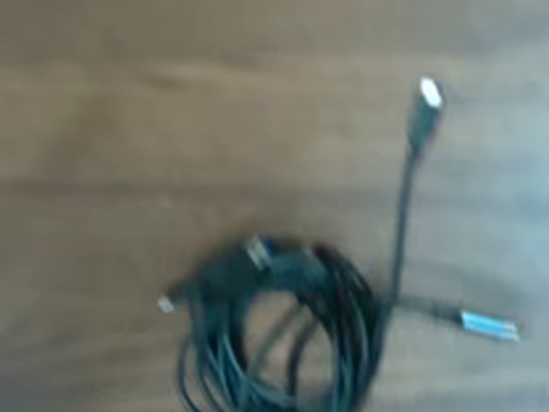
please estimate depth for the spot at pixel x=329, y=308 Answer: 0.475 m
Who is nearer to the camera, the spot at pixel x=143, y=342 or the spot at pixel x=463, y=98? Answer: The spot at pixel x=463, y=98
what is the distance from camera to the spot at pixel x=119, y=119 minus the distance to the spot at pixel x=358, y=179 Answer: 0.074 m
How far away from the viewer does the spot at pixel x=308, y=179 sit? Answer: 0.487 m
